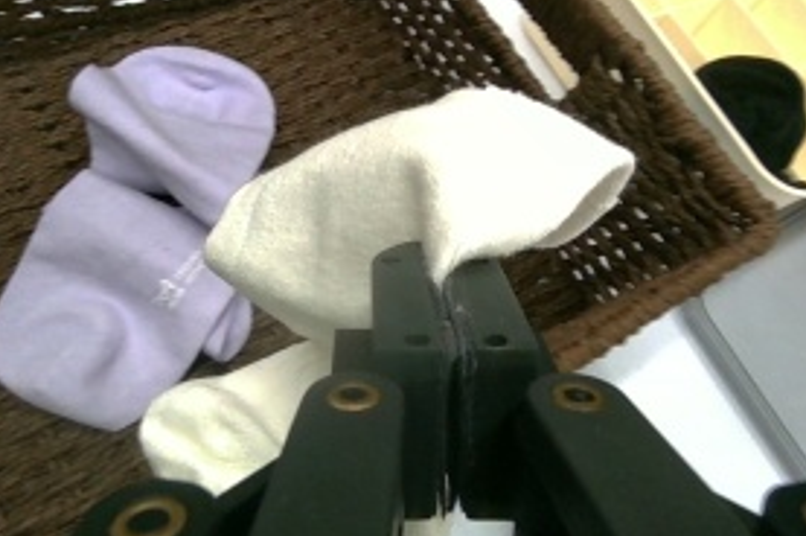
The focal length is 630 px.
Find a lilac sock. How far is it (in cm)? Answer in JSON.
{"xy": [176, 106], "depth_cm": 30.3}
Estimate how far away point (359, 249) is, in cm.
12.2
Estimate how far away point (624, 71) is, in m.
0.24
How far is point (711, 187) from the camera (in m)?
0.23
